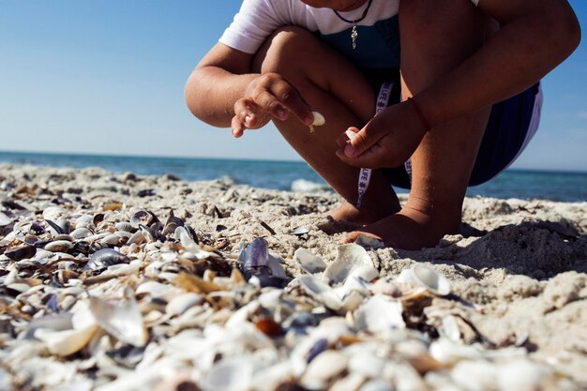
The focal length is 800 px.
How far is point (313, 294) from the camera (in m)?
0.866
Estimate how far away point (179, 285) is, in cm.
86.1
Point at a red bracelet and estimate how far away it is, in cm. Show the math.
Pixel: (419, 113)
Endpoints: (409, 97), (428, 129)
Size in pixels = √((428 - 409)² + (129 - 97)²) = 37 px
Physical size ≈ 5.0 cm
Distance from the camera = focal length · physical size / size in pixels = 800 · 5.0 / 37 = 108.1 cm
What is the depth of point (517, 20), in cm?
105.7
